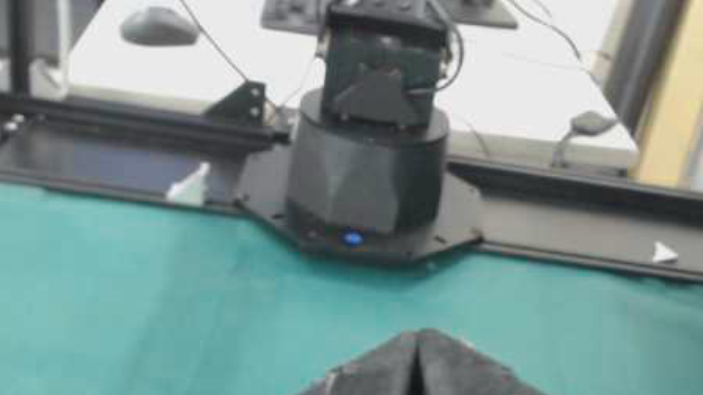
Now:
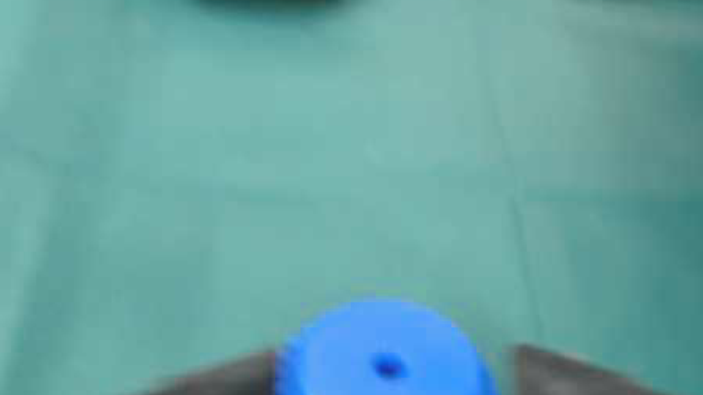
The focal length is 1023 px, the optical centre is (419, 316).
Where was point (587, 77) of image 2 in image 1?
[641, 354]
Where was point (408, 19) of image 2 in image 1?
[484, 292]
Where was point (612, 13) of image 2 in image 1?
[665, 302]
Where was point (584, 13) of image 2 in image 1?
[640, 299]
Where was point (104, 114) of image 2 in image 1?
[217, 348]
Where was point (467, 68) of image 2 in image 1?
[535, 337]
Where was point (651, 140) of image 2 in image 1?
out of view
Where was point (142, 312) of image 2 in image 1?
out of view
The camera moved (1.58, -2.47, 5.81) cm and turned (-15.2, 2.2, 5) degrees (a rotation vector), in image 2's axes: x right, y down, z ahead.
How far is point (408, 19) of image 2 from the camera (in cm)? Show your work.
Same point in image 1: (484, 292)
Lens distortion: small
Corrected for the turn = (484, 292) rotated by (15.2, -2.2, -5) degrees = (432, 9)
Disparity in x = 432 − 408 = 24 px
Pixels from centre = 432 − 419 = 13 px
Depth = (focal length × move right − pixels from centre × move ahead) / disparity = (1023 × 1.58 − 13 × 5.81) / 24 = (1616.34 − 75.53) / 24 = 1540.81 / 24 = 64.2 cm
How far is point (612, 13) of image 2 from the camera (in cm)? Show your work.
Same point in image 1: (665, 302)
Lens distortion: small
Corrected for the turn = (665, 302) rotated by (15.2, -2.2, -5) degrees = (619, 4)
Disparity in y = 4 − 13 = -9 px, too small to triangulate
Depth by eye ≈ 69.4 cm
